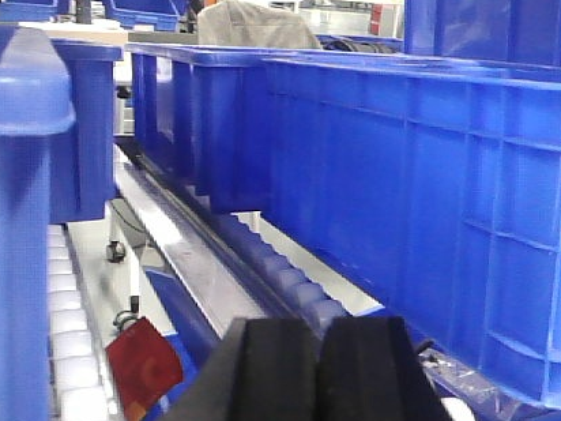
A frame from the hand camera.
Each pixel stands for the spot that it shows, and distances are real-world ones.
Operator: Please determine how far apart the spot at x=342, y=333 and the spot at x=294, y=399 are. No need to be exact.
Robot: 16mm
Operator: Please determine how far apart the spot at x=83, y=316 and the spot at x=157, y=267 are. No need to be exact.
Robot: 74mm
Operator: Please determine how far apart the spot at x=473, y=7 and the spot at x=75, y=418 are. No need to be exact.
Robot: 817mm
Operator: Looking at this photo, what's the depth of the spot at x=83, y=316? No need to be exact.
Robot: 475mm
